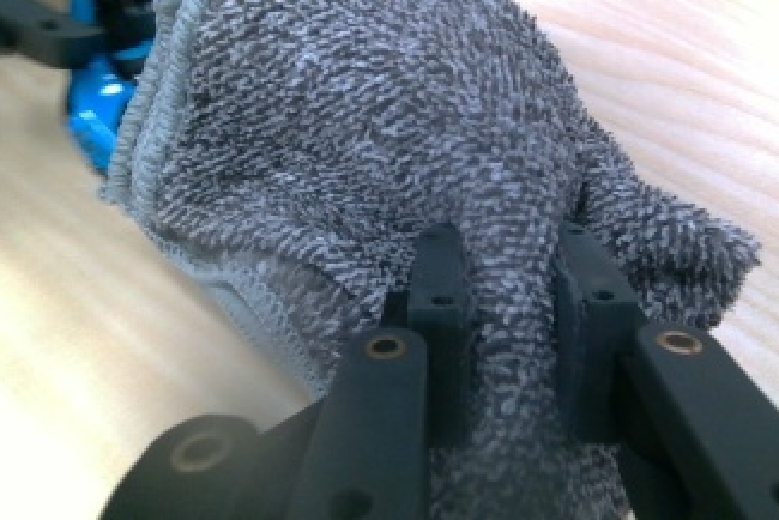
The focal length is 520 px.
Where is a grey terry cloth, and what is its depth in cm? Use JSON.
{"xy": [367, 149], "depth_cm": 10.4}
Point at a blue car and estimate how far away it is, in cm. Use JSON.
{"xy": [99, 113], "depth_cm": 15.0}
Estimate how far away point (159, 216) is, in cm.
10.7
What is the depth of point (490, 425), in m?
0.080
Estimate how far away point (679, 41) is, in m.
0.183
